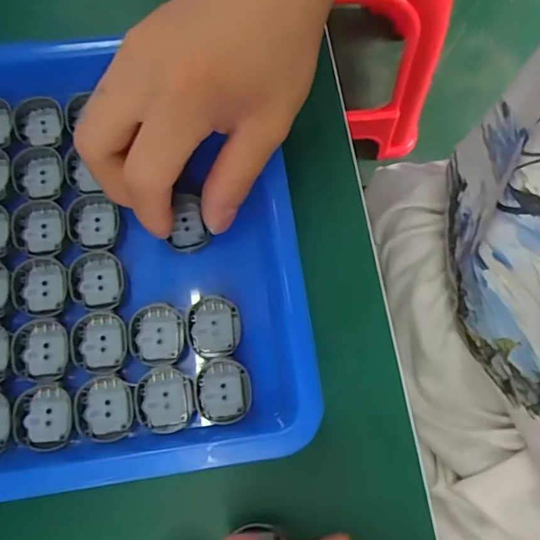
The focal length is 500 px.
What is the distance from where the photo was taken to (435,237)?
36.5cm

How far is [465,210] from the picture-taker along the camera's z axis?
0.992ft

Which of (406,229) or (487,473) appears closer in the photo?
(487,473)

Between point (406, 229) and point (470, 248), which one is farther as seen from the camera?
point (406, 229)

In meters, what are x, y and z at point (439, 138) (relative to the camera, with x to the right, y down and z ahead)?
(0.355, -0.275, 1.048)

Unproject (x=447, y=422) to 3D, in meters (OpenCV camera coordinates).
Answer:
(0.119, 0.102, 0.334)

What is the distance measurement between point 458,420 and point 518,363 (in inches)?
2.88

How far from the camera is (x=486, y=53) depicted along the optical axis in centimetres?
109.6

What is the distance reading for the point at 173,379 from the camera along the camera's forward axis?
0.233 metres

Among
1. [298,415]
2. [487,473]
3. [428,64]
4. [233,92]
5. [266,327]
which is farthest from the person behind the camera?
[428,64]

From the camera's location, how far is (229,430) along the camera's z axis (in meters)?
0.224

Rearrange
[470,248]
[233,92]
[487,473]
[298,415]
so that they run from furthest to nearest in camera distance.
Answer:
[487,473], [470,248], [298,415], [233,92]

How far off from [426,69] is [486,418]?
70.5cm

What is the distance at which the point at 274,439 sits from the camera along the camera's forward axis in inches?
8.35

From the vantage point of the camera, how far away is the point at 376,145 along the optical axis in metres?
1.009

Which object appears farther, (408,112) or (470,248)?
(408,112)

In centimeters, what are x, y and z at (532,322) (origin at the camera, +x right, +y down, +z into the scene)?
(13.9, 2.8, 26.4)

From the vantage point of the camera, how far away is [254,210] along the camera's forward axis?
0.788ft

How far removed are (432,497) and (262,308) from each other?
0.208 meters

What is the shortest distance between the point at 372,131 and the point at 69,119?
0.779m

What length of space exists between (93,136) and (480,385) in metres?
0.274

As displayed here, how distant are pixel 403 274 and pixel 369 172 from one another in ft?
2.456

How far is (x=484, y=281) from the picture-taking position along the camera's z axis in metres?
0.279
